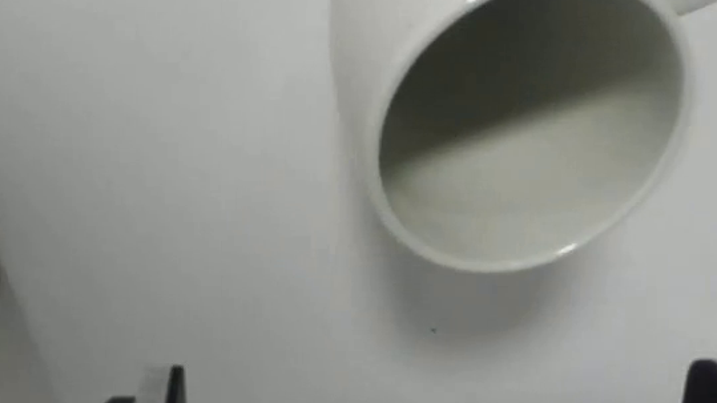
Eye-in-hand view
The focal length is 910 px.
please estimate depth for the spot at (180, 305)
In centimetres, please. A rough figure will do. 33 centimetres
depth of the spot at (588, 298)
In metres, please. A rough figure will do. 0.37 metres
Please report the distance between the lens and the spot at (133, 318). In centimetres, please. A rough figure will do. 33 centimetres
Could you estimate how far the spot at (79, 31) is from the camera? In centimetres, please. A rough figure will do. 27 centimetres
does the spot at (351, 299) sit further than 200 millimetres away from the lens yes
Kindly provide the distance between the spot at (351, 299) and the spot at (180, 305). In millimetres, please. 65 millimetres
